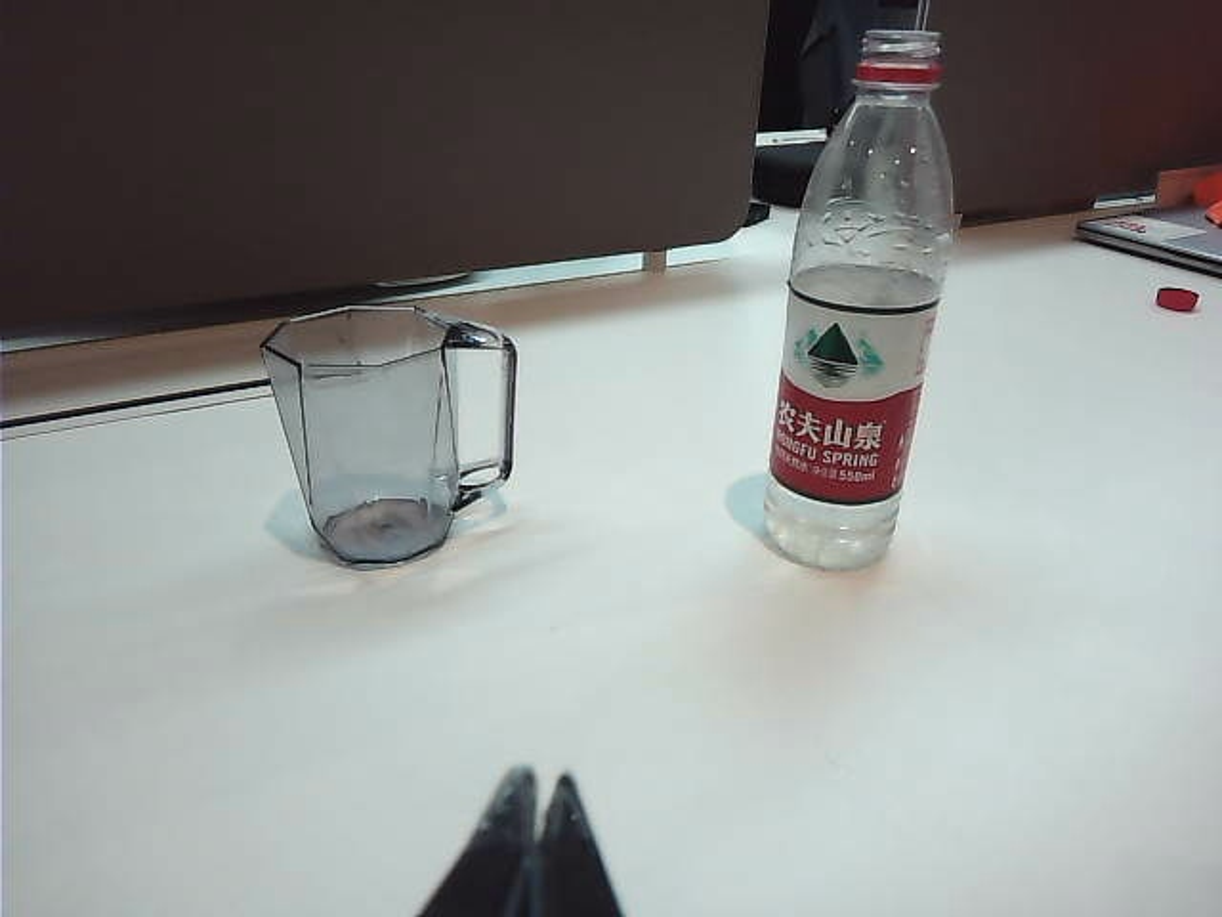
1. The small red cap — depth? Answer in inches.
30.7 in.
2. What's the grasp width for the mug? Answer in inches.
4.2 in.
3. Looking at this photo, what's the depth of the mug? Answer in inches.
14.8 in.
